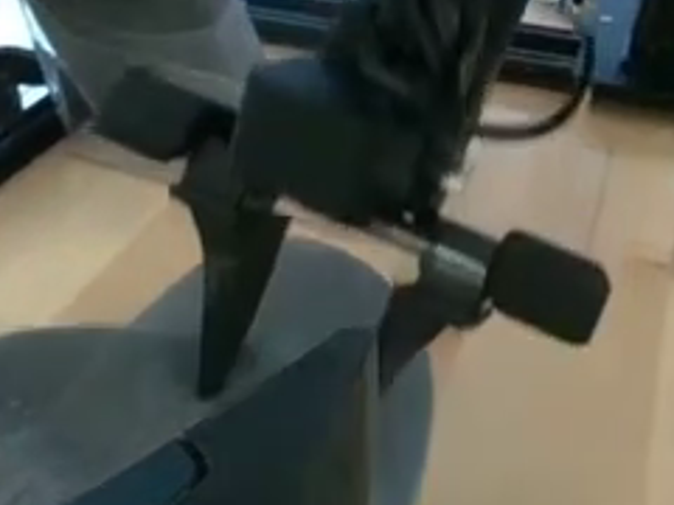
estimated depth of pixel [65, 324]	45.1 cm
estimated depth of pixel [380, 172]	27.2 cm
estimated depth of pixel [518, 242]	29.1 cm
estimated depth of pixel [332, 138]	26.8 cm
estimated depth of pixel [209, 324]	33.8 cm
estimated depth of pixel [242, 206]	32.4 cm
